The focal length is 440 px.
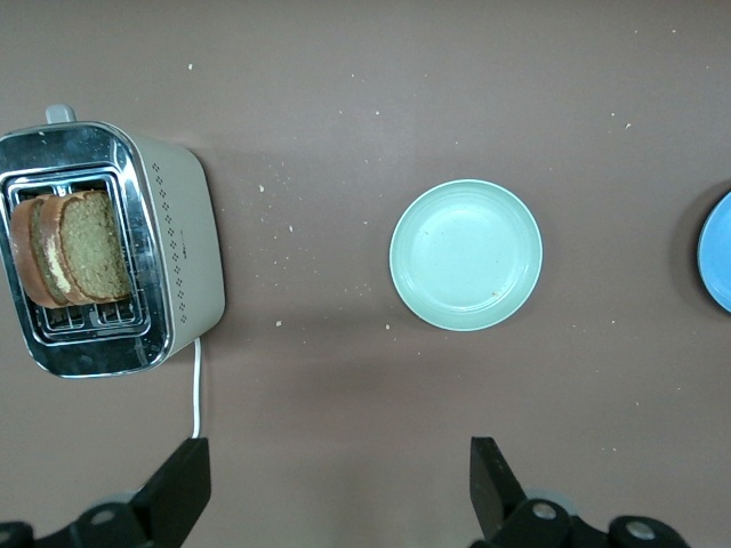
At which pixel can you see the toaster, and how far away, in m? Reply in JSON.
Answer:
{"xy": [178, 250], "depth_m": 0.465}

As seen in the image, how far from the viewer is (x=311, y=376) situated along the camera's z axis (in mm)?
629

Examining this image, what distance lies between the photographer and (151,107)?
22.55 inches

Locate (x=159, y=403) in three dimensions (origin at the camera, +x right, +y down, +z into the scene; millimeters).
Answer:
(-305, 181, 639)

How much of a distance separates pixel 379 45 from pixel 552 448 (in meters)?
0.604

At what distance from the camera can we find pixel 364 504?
660mm

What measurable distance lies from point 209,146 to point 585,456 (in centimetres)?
68.4

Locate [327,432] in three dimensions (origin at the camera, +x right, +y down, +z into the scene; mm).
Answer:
(-61, 223, 642)

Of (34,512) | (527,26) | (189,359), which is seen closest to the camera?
(527,26)

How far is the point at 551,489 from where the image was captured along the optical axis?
0.650 metres

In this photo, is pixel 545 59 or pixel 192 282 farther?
pixel 545 59

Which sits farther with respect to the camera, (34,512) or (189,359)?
(34,512)

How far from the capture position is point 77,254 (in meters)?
0.390

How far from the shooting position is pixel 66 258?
1.248 feet

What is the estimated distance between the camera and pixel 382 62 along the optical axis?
560 mm

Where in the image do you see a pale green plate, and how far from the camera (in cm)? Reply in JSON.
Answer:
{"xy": [467, 256], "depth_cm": 59.3}

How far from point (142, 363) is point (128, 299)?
6.6 centimetres

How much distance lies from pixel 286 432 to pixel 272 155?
0.390m

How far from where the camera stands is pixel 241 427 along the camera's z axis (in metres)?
0.643
